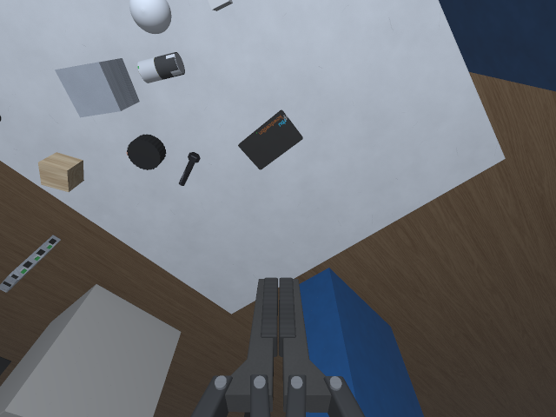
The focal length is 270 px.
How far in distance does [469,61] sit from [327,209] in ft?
1.723

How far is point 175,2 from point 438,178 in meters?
0.447

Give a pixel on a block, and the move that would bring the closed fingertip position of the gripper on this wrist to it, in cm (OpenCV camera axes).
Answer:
(98,87), offset (-21.2, -18.9, 16.3)

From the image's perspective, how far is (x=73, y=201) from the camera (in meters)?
0.475

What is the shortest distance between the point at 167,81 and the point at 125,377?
66.25 inches

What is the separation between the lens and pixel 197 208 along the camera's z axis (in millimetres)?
480

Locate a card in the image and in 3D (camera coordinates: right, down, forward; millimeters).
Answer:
[270, 140], at (-11, -103, 410)

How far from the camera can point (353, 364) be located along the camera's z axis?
1109 millimetres

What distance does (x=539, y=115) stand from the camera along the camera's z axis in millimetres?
1061

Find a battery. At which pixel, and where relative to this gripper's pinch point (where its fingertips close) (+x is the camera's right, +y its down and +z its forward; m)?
(161, 68), offset (-0.144, -0.219, 0.177)

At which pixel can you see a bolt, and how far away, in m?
(189, 167), 0.423 m

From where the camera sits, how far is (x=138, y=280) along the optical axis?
1.598 meters

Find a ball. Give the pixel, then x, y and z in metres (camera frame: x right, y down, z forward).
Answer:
(151, 15), at (-0.136, -0.208, 0.293)

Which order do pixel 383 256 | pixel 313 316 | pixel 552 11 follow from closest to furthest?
pixel 552 11 → pixel 313 316 → pixel 383 256

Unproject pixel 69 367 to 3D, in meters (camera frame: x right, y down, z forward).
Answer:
(-1.003, 0.765, 1.304)

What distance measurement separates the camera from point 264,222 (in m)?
0.496

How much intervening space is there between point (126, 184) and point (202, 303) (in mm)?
1426

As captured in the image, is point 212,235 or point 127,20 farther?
point 212,235

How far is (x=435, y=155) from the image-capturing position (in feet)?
1.382

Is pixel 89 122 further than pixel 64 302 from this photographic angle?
No

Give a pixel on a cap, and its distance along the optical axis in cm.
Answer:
(146, 152), 39.7 cm

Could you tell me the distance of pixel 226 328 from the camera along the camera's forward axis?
185.7cm

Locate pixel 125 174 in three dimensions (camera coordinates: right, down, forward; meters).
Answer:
(-0.249, -0.056, 0.444)
